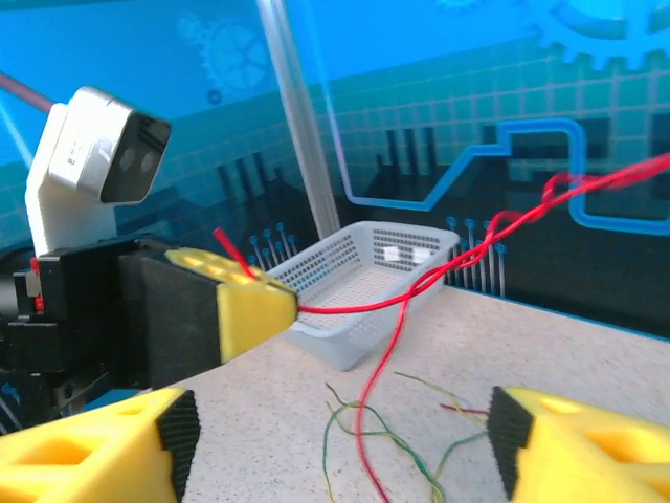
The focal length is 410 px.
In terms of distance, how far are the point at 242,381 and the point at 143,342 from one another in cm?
51.8

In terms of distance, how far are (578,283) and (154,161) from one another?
626 mm

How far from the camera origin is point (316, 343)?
0.597m

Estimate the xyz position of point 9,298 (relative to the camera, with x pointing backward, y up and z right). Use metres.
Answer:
(-0.168, -0.017, -0.135)

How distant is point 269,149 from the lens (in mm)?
876

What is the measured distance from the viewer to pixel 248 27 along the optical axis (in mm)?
801

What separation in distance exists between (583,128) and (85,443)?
0.615 m

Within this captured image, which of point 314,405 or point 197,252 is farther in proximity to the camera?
point 314,405

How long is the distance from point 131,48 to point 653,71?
0.742 meters

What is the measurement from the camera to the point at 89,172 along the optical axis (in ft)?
0.537

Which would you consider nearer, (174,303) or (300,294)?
(174,303)

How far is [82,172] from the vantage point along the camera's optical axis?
6.44 inches

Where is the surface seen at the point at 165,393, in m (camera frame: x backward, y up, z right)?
(-0.086, -0.029, -0.036)

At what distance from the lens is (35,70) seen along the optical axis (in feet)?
1.959

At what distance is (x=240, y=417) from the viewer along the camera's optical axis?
0.591 m

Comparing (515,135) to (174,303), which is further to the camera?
(515,135)

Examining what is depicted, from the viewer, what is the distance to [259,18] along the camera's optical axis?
0.811 m
